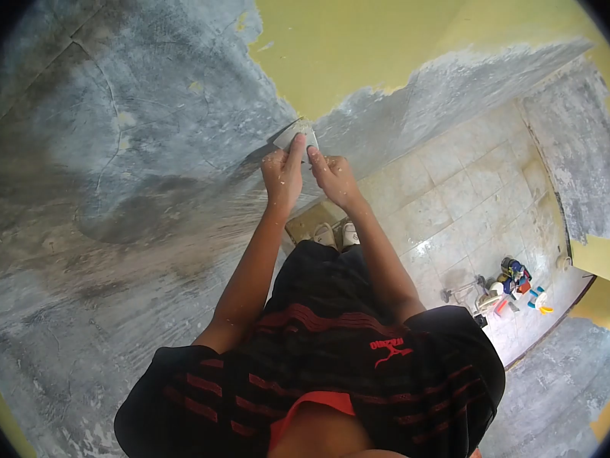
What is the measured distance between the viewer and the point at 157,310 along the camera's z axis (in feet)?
2.049

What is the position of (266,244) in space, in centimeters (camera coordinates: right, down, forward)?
(-6.5, 2.7, 39.3)

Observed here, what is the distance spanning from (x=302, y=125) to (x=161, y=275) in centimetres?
70.9

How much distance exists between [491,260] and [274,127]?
258.9 centimetres

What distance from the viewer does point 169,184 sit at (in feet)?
1.057

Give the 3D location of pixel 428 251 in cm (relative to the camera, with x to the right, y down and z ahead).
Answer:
(119.3, 21.1, 203.3)

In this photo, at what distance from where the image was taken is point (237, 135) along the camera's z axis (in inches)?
12.42

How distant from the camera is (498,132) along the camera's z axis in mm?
1698

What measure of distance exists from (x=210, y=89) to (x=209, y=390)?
0.296 meters

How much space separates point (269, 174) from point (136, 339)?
0.604 metres

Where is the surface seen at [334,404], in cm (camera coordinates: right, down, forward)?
(2.3, 13.7, 14.5)

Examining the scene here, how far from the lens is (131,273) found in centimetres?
60.2

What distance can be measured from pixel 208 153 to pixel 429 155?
85.70 inches

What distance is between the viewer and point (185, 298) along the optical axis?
76.7cm

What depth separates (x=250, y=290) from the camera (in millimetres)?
390

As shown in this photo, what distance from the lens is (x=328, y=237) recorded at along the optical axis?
4.510 feet

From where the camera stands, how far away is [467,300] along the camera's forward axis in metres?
1.935
